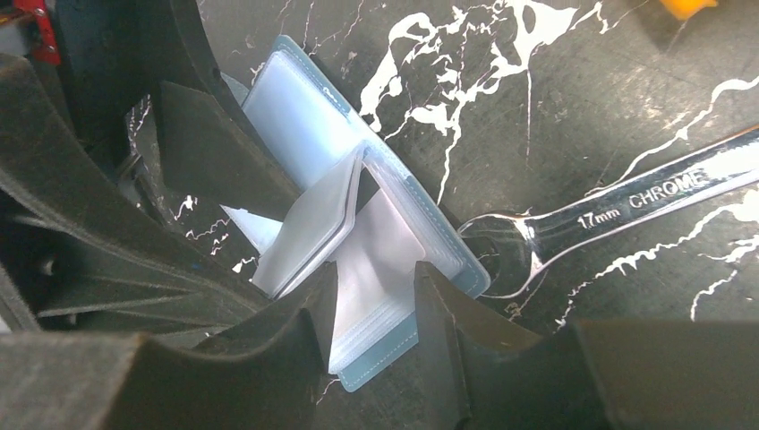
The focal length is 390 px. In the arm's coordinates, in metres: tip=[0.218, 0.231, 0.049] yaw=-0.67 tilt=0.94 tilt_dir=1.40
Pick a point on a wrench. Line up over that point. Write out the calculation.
Wrench: pixel (531, 239)
Where the gripper would land: (393, 254)
Offset right in the image ≈ 0.056 m
Offset up in the image ≈ 0.008 m
Image right, in the arm's axes = (cos(yaw), sin(yaw)) = (cos(-0.67), sin(-0.67)) = (0.784, -0.621)
Image up, in the arm's axes = (-sin(yaw), cos(yaw)) = (0.621, 0.784)
Move = offset right * image right + offset up * image up = 0.056 * (0.784, -0.621) + 0.008 * (0.621, 0.784) = (0.049, -0.029) m
Goal = tip + move = (0.218, 0.231) + (0.049, -0.029) = (0.267, 0.202) m
Length of the move = sqrt(0.049^2 + (-0.029)^2) = 0.057 m
Lined up to begin with (within 0.02 m)? 0.057 >= 0.02, so no
